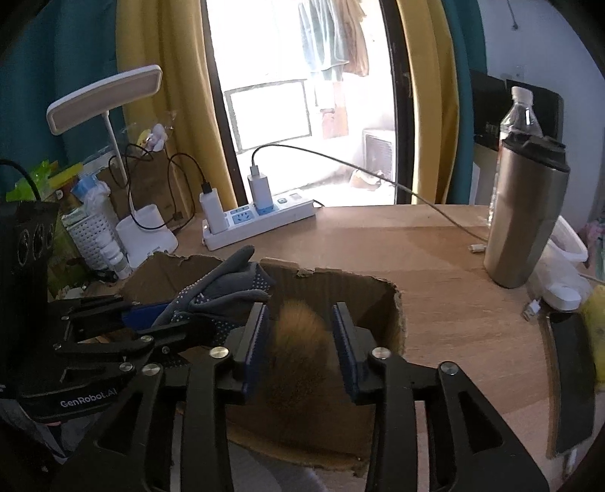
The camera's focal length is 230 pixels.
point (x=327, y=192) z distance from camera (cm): 209
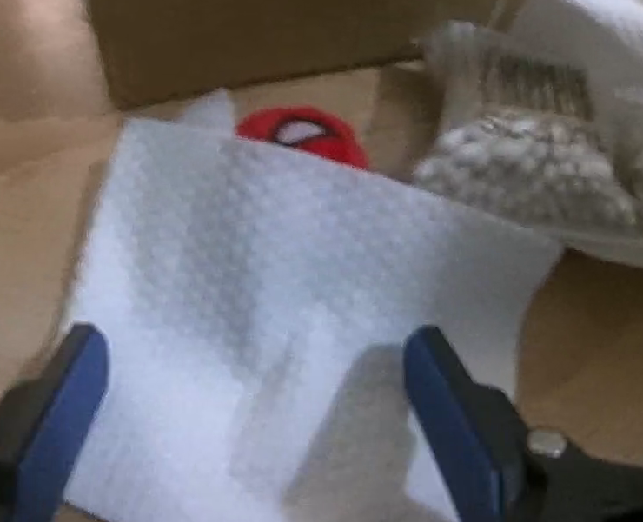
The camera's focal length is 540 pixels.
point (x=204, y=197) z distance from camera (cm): 13
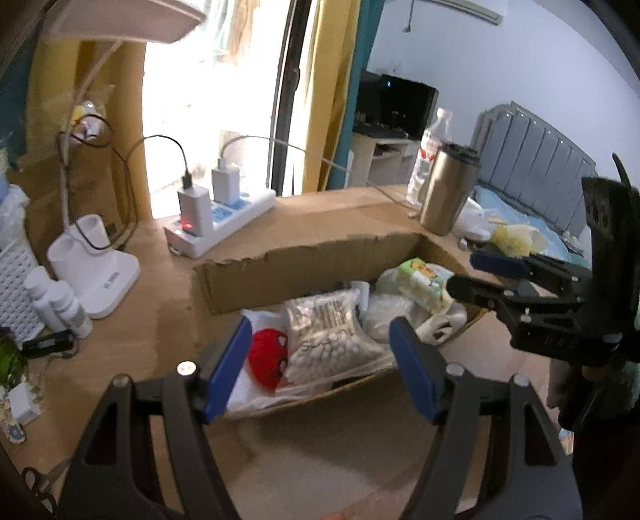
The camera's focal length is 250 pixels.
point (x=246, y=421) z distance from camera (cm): 16
